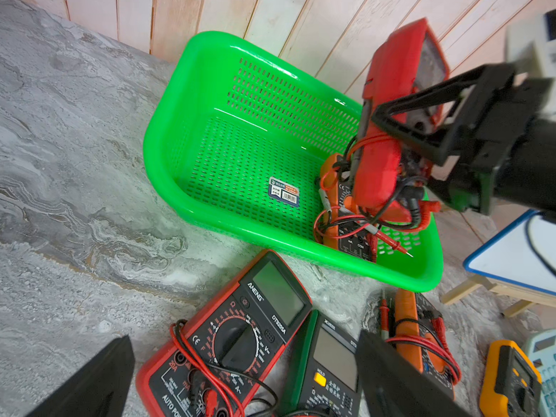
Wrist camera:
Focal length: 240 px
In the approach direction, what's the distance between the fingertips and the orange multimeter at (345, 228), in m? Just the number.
0.221
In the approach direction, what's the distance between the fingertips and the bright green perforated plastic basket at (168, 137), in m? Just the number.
0.179
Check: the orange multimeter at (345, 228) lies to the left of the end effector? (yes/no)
No
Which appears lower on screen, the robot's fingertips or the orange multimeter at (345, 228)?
The robot's fingertips
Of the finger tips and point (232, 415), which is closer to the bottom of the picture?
Point (232, 415)
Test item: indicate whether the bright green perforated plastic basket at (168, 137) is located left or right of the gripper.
left
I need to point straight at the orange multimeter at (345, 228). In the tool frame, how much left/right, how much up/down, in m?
right: 0.139, down: 0.084
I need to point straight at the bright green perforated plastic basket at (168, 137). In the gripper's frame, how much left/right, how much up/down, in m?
left: 0.075, up: 0.040
